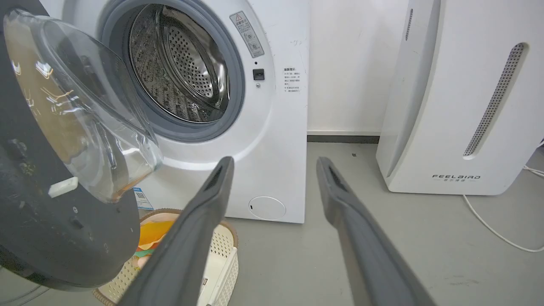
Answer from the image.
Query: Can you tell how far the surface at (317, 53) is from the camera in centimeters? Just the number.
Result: 81
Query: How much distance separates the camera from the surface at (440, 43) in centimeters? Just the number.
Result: 45
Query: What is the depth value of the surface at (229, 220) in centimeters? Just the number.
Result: 70
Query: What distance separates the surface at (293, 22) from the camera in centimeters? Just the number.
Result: 34
